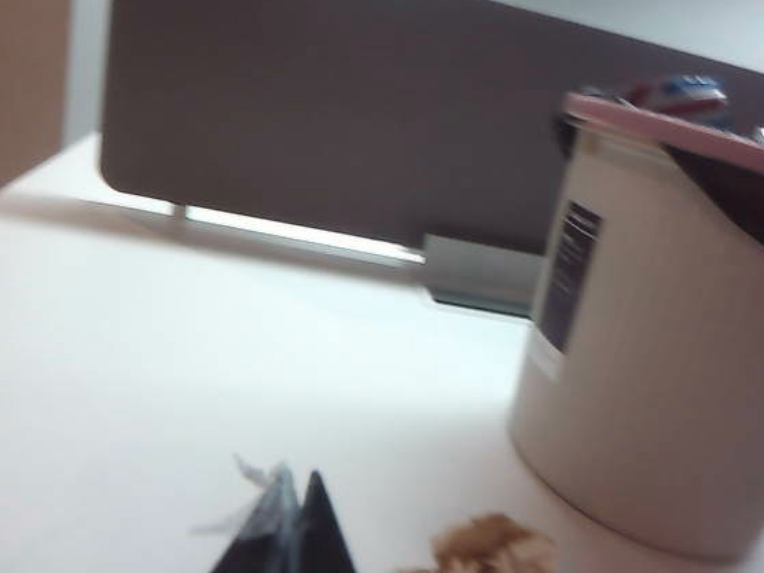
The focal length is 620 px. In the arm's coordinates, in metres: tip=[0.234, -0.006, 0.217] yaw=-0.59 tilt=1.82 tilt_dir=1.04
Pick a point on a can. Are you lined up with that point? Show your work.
Can: at (667, 382)
Spot straight below the gripper: below the image
Gap right in the image ≈ 0.212 m
Gap up in the image ≈ 0.262 m
Image right, in the arm's axes = (cos(yaw), sin(yaw)) = (cos(-0.59), sin(-0.59)) = (0.831, -0.556)
Image up, in the arm's axes = (-sin(yaw), cos(yaw)) = (0.556, 0.831)
Move = gap right × image right + gap up × image up = 0.212 × (0.831, -0.556) + 0.262 × (0.556, 0.831) = (0.322, 0.100) m
Goal = tip + move = (0.234, -0.006) + (0.322, 0.100) = (0.556, 0.094) m
Distance to move = √(0.322² + 0.100²) = 0.337 m
Lined up (within 0.02 m)? 0.337 ≥ 0.02, so no
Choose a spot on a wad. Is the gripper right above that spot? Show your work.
Wad: at (495, 550)
Spot straight below the gripper: below the image
Gap right in the image ≈ 0.117 m
Gap up in the image ≈ 0.197 m
Image right, in the arm's axes = (cos(yaw), sin(yaw)) = (cos(-0.59), sin(-0.59)) = (0.831, -0.556)
Image up, in the arm's axes = (-sin(yaw), cos(yaw)) = (0.556, 0.831)
Move = gap right × image right + gap up × image up = 0.117 × (0.831, -0.556) + 0.197 × (0.556, 0.831) = (0.207, 0.099) m
Goal = tip + move = (0.234, -0.006) + (0.207, 0.099) = (0.441, 0.093) m
Distance to move = √(0.207² + 0.099²) = 0.229 m
Lined up (within 0.02 m)? 0.229 ≥ 0.02, so no
